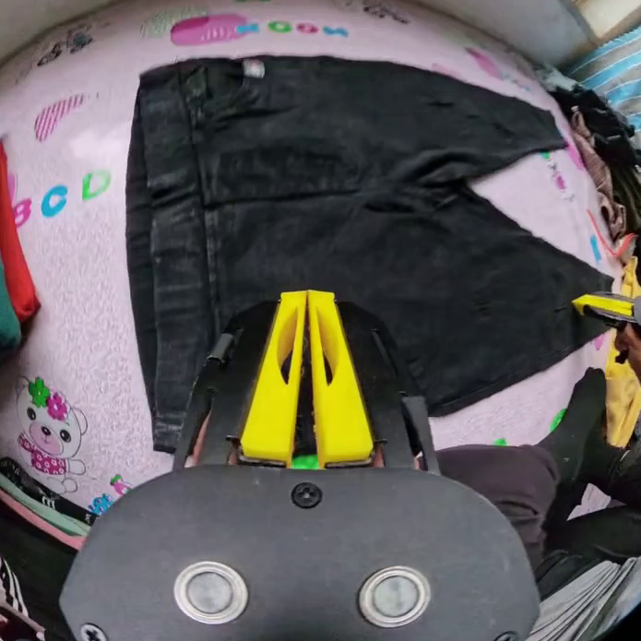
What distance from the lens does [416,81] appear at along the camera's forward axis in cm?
37.7

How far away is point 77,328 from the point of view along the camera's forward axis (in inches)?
8.85

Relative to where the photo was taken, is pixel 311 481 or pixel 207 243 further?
pixel 207 243

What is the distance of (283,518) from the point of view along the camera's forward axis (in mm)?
45

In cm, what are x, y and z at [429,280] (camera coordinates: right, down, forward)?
(14.4, -5.0, 32.5)

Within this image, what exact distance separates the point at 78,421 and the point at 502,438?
640 mm

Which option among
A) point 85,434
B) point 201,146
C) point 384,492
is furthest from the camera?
point 201,146

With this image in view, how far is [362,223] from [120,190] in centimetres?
32.3

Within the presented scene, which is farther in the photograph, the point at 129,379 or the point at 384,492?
the point at 129,379

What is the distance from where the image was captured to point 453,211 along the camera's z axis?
14.18 inches

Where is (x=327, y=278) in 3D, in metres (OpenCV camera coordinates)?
(0.009, -0.048, 0.292)

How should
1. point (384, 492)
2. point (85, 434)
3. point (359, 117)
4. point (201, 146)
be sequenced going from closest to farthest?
point (384, 492)
point (85, 434)
point (201, 146)
point (359, 117)

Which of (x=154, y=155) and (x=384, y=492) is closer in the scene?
(x=384, y=492)

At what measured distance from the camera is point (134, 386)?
24.2 centimetres

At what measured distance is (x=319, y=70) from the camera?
0.33 metres

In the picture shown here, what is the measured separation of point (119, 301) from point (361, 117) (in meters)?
0.44

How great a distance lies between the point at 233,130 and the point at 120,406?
14.94 inches

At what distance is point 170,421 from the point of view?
22.3cm

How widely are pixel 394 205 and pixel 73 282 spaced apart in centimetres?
43.4

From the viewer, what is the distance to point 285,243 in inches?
11.28

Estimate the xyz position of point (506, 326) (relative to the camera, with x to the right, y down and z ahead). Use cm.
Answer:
(31.5, 1.6, 37.9)

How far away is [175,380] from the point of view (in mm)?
228
